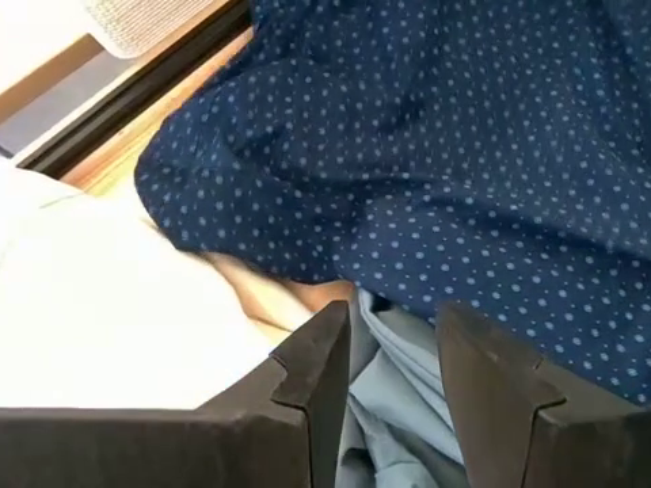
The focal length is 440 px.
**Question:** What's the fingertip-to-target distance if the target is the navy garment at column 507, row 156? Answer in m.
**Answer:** 0.281 m

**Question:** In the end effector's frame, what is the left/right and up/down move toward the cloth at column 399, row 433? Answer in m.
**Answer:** right by 0.015 m, down by 0.152 m

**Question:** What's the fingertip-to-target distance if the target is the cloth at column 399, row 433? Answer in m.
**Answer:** 0.198 m

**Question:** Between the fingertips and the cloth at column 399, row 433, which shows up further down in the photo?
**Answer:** the cloth at column 399, row 433

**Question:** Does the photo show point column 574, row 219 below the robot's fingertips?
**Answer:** no

